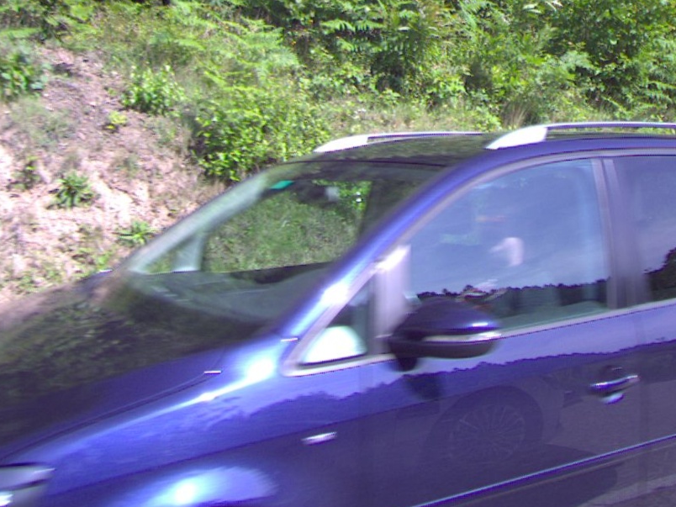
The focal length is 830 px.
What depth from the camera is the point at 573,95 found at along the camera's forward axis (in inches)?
412

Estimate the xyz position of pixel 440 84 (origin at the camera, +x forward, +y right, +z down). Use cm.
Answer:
(938, 118, -187)

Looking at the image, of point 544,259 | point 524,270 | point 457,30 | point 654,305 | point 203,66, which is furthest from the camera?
point 457,30

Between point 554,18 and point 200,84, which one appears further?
point 554,18

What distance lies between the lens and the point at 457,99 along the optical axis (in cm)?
952

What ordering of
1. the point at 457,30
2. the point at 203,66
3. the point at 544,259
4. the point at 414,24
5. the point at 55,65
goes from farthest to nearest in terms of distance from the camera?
1. the point at 457,30
2. the point at 414,24
3. the point at 55,65
4. the point at 203,66
5. the point at 544,259

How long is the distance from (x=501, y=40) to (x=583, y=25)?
5.33ft

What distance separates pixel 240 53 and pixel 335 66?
1.10 meters

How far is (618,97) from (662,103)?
2.01 ft

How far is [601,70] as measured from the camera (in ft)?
35.4

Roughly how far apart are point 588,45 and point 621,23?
59 centimetres

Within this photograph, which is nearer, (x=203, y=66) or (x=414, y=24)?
(x=203, y=66)

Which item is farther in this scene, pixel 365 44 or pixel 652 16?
pixel 652 16

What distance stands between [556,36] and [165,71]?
19.4 feet

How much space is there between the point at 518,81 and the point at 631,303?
779 centimetres

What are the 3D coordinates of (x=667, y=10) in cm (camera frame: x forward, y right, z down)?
(1081, 443, -313)

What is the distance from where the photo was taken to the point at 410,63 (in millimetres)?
9114

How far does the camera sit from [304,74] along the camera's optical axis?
8.94 metres

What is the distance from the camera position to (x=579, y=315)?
2.64 metres

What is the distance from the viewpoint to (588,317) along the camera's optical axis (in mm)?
2658

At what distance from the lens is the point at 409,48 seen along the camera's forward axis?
8.88 m

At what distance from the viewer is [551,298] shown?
101 inches

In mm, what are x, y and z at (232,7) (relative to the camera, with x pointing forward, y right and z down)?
(9295, -1211, -2712)
